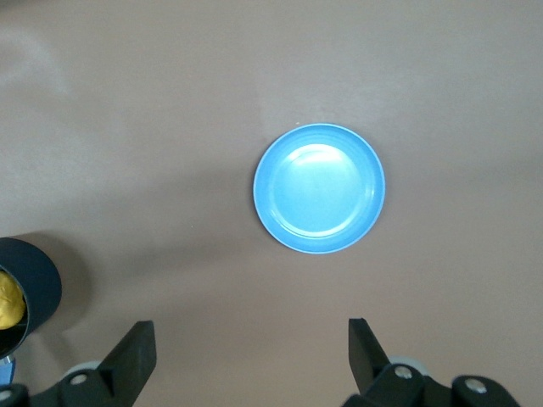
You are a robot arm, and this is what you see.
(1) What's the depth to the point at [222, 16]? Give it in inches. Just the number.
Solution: 18.4
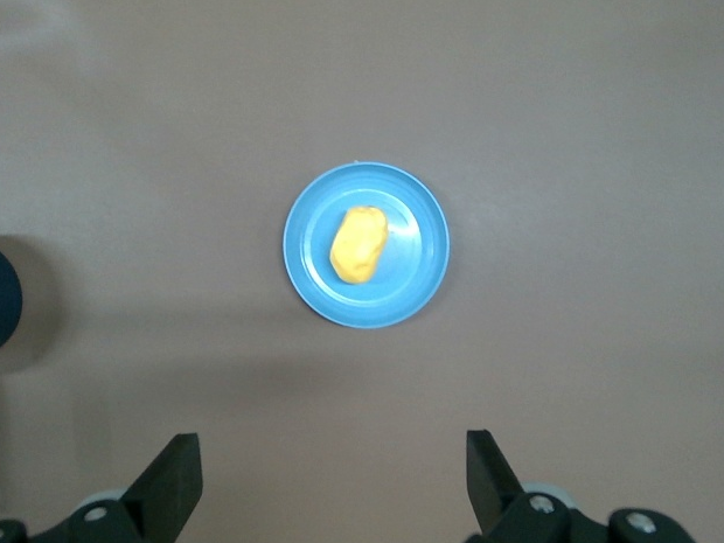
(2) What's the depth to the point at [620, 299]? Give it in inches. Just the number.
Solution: 22.0
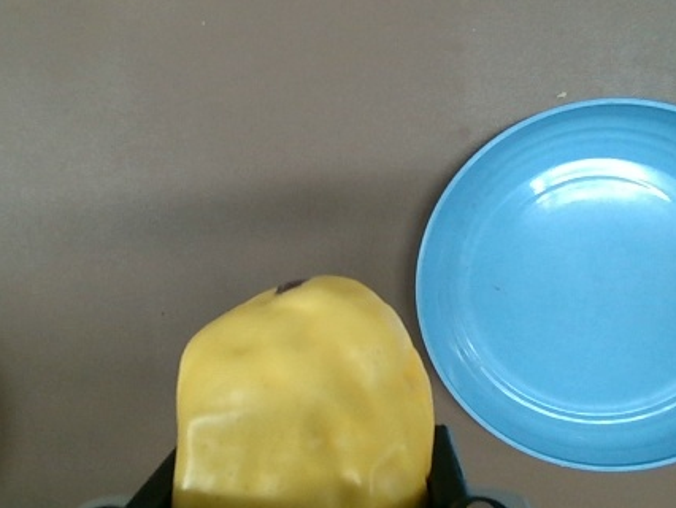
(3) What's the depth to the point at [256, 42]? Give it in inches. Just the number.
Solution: 13.9
